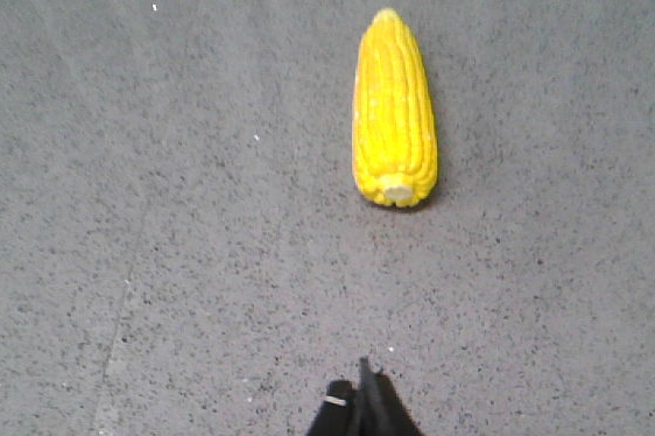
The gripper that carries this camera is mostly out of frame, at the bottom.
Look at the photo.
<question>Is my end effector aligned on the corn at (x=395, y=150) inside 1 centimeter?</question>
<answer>no</answer>
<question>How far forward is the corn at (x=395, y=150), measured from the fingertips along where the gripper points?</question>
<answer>0.231 meters</answer>
